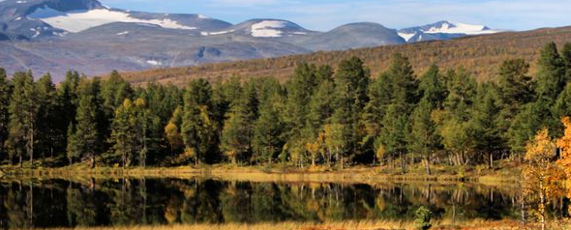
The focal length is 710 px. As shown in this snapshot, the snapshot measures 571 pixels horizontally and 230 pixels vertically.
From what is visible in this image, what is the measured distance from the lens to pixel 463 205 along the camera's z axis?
77451mm

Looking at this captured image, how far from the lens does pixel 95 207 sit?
78.9 metres

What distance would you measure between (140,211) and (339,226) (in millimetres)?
27105

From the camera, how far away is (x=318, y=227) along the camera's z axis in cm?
5442

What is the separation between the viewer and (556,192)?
5011 centimetres

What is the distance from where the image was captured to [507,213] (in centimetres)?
7011

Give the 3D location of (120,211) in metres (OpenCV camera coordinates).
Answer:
(-16.81, 9.89, 75.30)

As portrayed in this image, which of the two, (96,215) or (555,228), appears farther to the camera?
(96,215)

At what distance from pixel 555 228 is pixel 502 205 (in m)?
28.7

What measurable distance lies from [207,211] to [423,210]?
51851 millimetres

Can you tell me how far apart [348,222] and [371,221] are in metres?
2.45

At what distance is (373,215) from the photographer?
6965 centimetres

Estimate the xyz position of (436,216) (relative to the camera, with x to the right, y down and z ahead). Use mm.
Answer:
(14447, 9763, 66702)

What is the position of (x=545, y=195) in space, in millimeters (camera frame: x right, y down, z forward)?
(19036, 5951, 50446)

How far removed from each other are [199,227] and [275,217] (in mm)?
11842

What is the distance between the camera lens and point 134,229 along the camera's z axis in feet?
190

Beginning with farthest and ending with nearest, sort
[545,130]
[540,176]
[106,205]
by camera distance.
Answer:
[106,205] > [545,130] > [540,176]

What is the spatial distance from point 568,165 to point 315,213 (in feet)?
102

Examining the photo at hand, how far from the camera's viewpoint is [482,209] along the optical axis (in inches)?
2898

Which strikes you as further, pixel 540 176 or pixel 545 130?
pixel 545 130

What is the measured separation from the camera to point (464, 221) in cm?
6128

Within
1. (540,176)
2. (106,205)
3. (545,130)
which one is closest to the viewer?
(540,176)
